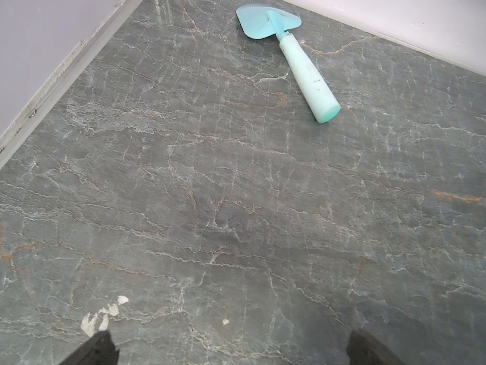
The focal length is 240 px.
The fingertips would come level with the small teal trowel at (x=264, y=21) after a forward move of 29 cm.
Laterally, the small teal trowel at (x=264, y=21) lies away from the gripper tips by 5 cm to the right.
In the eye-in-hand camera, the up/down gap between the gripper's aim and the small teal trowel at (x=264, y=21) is 15 cm up.
